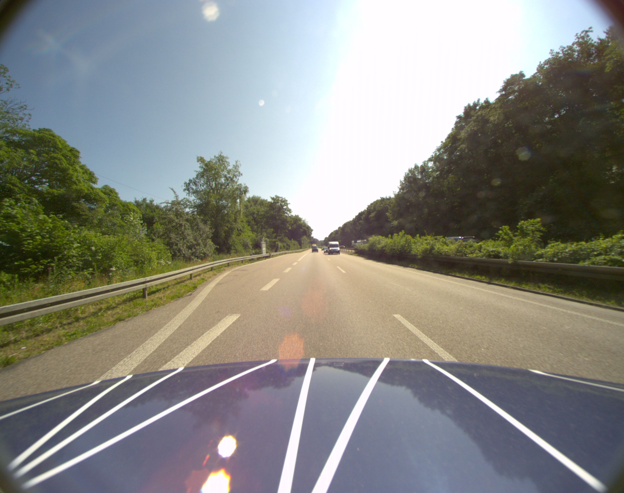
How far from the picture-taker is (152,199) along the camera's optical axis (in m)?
43.2

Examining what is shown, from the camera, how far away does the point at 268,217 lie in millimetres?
46566

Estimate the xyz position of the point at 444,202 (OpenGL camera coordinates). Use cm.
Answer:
(2404, 841, -4008)

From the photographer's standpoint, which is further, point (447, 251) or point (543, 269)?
point (447, 251)

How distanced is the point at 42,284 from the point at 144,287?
247cm

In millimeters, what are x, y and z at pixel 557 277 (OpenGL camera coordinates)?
(6919, -815, -6212)

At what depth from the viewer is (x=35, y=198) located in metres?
16.9

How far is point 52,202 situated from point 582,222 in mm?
44507

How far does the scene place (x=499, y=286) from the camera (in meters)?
7.57

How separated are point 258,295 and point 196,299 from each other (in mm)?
2054

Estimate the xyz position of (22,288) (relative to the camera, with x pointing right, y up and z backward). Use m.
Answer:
(-8.17, -1.11, -6.17)

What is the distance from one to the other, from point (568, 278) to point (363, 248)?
24992 mm

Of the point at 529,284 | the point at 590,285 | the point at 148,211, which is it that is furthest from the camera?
the point at 148,211

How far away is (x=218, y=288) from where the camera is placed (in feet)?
30.6

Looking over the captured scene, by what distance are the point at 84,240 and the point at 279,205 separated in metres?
41.4

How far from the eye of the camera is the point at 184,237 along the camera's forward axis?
54.5ft

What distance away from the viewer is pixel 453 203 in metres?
39.2

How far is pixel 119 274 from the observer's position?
26.7ft

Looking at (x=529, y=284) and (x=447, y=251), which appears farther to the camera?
(x=447, y=251)

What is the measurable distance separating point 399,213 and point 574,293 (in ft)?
139

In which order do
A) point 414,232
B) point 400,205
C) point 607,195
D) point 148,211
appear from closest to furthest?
point 607,195
point 148,211
point 400,205
point 414,232

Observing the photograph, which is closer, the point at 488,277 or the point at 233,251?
the point at 488,277

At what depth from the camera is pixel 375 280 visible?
10.2m
